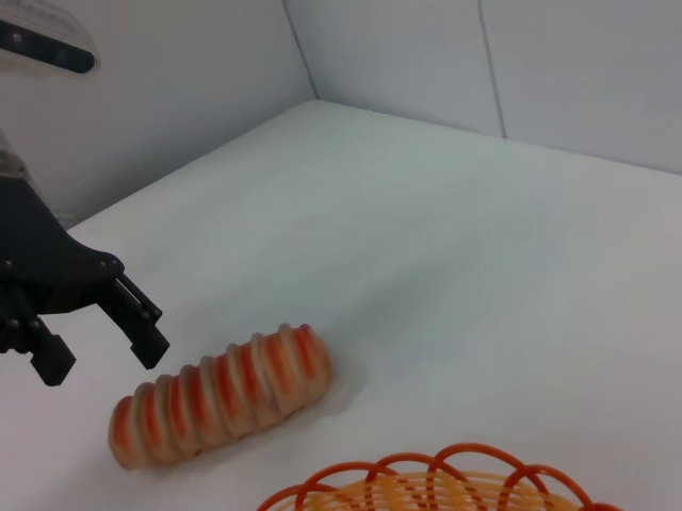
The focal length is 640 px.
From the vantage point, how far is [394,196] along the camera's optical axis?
1.995 ft

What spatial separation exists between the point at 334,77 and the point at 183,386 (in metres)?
0.582

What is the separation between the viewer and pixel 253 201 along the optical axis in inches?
28.12

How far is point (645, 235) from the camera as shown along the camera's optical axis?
438mm

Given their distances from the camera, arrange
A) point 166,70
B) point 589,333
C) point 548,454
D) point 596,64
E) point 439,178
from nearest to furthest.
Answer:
1. point 548,454
2. point 589,333
3. point 596,64
4. point 439,178
5. point 166,70

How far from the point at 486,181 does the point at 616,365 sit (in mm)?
252

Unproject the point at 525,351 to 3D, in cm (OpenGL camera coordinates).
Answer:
(10.6, -5.7, -38.7)

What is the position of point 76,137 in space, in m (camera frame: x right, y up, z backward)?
(-0.355, 0.156, -0.851)

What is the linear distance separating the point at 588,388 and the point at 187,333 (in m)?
0.320

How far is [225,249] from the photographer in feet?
2.094

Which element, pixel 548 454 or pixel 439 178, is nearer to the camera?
pixel 548 454

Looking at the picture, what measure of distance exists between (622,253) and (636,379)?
0.371ft

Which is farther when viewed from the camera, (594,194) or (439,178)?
(439,178)

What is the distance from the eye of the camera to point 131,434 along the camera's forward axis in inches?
15.40

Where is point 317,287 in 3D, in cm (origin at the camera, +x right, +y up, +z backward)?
(-2.5, -2.5, -52.3)

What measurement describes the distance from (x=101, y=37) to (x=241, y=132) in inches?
8.71

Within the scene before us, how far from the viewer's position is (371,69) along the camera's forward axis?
2.567 ft

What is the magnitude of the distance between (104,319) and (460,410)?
37.3 centimetres

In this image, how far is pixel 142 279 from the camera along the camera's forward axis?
25.34 inches

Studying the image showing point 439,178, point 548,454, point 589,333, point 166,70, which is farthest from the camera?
point 166,70

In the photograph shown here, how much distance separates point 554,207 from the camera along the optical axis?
0.502m

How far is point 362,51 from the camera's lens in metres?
0.778
